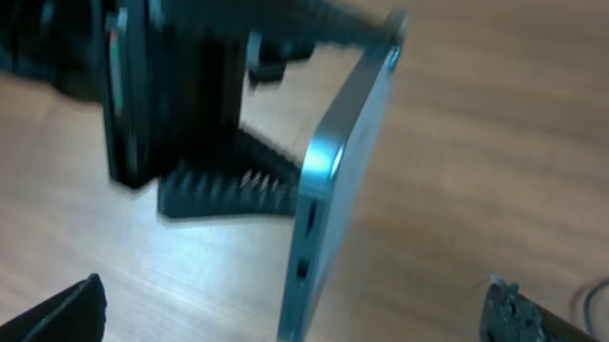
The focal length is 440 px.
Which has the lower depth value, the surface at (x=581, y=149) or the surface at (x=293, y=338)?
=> It looks like the surface at (x=293, y=338) is nearer.
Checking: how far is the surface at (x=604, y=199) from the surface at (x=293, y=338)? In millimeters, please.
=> Looks like 448 mm.
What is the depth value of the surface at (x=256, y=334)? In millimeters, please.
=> Approximately 459 mm.
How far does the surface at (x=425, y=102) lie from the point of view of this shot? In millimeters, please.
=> Its depth is about 523 mm.
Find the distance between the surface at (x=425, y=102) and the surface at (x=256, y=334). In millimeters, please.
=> approx 325 mm
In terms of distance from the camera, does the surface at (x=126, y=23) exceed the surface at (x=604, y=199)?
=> no
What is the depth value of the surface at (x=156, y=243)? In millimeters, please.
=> Roughly 515 mm.
